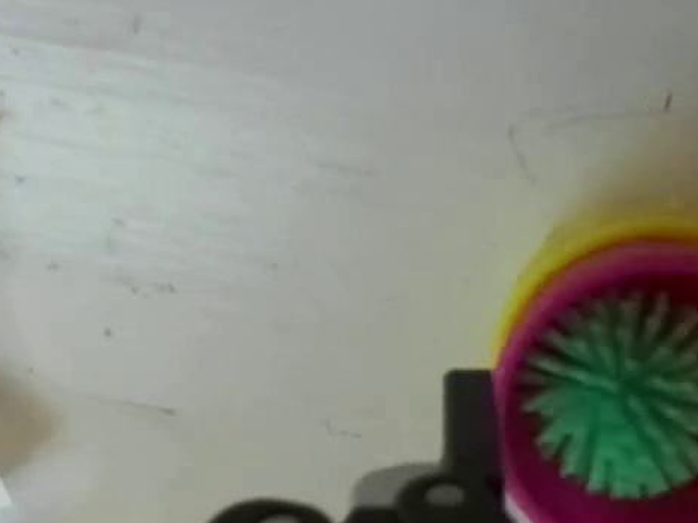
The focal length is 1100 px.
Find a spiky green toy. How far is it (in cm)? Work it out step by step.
Position in the image: (629, 378)
Endpoints: (597, 299), (666, 490)
Span in the image = sqrt((666 - 597)^2 + (490 - 299)^2) = 203 px
Actual span ≈ 3.7 cm
Distance from the camera = focal length * actual span / span in the image = 1100 * 3.7 / 203 = 20.0 cm
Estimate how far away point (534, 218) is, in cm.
22.8
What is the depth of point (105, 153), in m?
0.224
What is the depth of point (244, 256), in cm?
23.3
